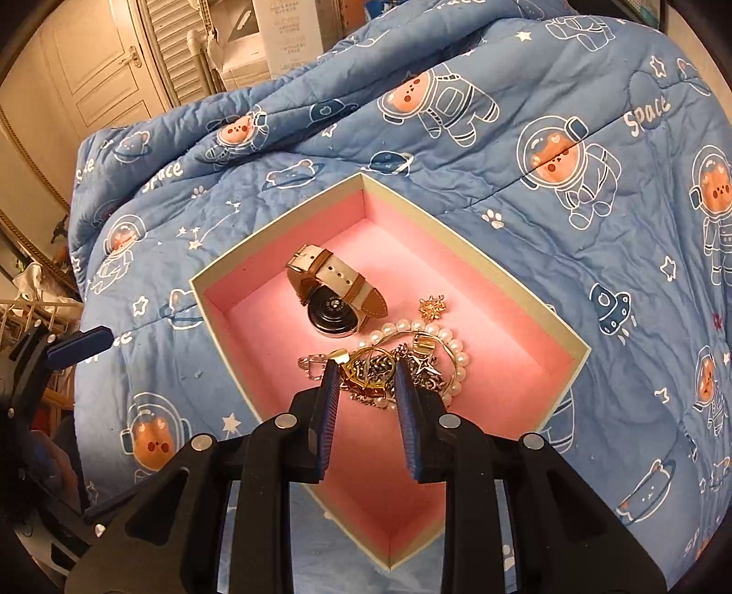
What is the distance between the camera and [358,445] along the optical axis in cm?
14.8

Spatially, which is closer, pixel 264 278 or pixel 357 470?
pixel 357 470

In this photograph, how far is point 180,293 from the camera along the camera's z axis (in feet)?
0.683

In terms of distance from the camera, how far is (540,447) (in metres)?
0.062

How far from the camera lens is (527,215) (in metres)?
0.211

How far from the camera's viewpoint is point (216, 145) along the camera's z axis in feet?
0.861

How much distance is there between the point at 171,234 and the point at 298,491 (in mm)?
269

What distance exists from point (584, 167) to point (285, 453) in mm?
275

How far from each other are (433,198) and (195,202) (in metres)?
0.258

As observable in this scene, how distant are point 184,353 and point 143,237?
0.555 ft

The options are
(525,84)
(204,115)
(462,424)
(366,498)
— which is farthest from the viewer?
(204,115)

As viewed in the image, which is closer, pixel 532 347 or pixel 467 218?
pixel 532 347

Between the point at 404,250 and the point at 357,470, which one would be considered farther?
the point at 404,250

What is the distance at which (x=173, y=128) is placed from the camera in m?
0.242

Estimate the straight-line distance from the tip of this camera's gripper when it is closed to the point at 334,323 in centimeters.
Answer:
6.0

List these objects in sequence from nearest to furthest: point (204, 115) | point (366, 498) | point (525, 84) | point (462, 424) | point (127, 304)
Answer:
point (462, 424), point (366, 498), point (525, 84), point (127, 304), point (204, 115)

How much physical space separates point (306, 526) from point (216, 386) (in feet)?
0.361

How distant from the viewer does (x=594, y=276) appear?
0.613 ft

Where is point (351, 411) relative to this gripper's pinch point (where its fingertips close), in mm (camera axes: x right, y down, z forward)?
(-9, 33, 30)

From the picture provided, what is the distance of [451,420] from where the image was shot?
0.079 m

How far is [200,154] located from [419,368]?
0.325 metres

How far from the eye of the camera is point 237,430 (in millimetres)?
152

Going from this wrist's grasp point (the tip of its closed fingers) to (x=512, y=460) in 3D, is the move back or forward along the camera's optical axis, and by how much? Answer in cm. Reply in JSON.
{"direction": "back", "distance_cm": 6.6}

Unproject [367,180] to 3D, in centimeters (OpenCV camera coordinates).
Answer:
(0.2, -8.6, 19.9)

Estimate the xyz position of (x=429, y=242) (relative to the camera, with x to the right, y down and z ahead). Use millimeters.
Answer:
(44, -36, 188)

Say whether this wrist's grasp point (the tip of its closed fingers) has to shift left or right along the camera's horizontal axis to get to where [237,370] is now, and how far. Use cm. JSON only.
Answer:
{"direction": "left", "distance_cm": 6.9}

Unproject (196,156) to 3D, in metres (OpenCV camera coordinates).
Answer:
(-0.200, -0.164, 0.261)
